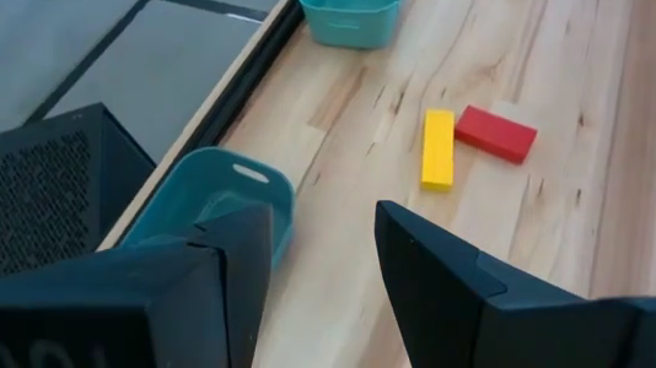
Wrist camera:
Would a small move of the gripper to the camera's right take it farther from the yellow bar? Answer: no
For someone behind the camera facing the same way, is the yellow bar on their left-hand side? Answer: no
